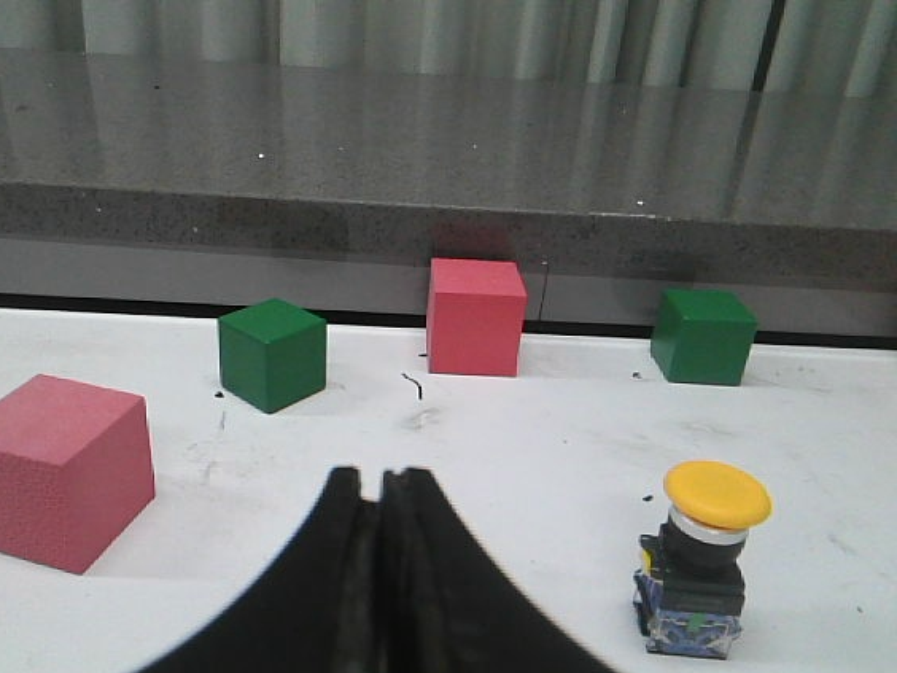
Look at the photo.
Question: Confirm or deny: the green cube at column 272, row 342 is wider than 13cm.
A. Yes
B. No
Answer: B

Question: Compute the depth of the green cube at column 272, row 342 in camera coordinates.
A. 24.8cm
B. 44.6cm
C. 13.8cm
Answer: B

